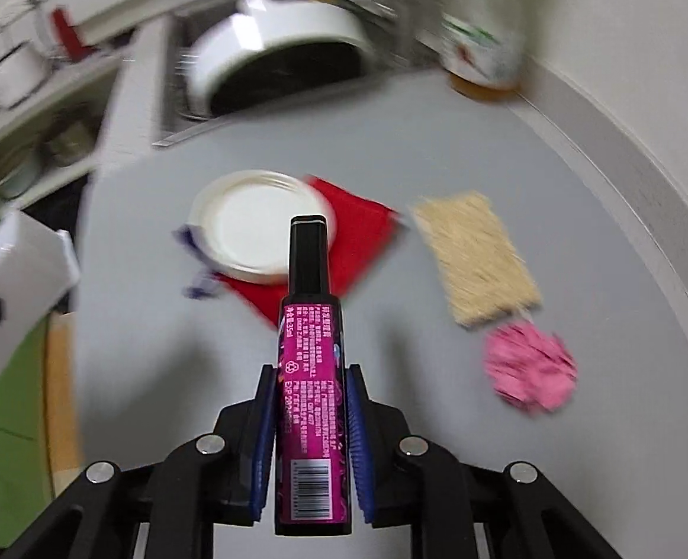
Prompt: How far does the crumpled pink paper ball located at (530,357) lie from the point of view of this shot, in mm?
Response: 196 millimetres

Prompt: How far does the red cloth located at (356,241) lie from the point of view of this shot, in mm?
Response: 271 millimetres

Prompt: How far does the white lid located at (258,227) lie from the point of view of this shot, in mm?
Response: 263 millimetres

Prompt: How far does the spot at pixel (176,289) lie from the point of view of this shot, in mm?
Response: 268 millimetres

